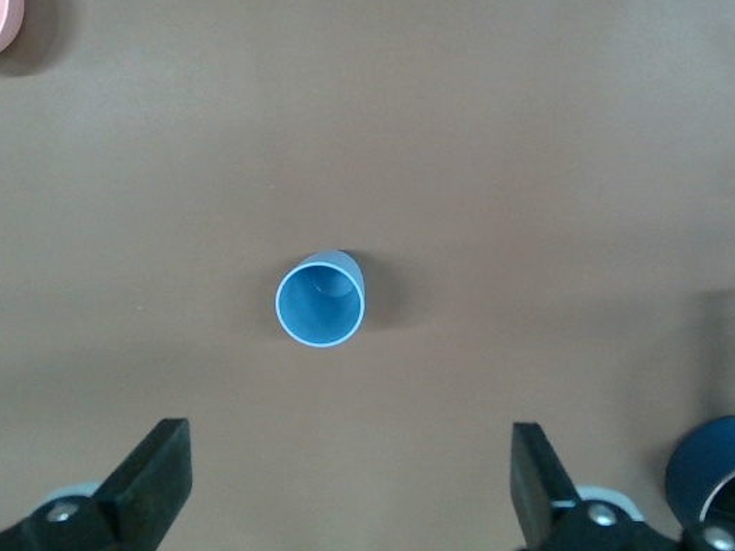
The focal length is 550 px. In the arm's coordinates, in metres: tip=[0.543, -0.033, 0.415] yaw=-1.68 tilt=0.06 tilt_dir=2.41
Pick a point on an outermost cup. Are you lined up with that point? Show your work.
Outermost cup: at (321, 304)
Spot straight below the gripper: (391, 228)
Gap right in the image ≈ -0.073 m
Gap up in the image ≈ -0.076 m
Image right, in the arm's axes = (cos(yaw), sin(yaw)) = (cos(-1.68), sin(-1.68)) = (-0.109, -0.994)
Image up, in the arm's axes = (-sin(yaw), cos(yaw)) = (0.994, -0.109)
Move = gap right × image right + gap up × image up = -0.073 × (-0.109, -0.994) + (-0.076) × (0.994, -0.109) = (-0.068, 0.081) m
Goal = tip + move = (0.543, -0.033) + (-0.068, 0.081) = (0.475, 0.048) m
Distance to move = √((-0.068)² + 0.081²) = 0.106 m
Lined up (within 0.02 m)? 0.106 ≥ 0.02, so no
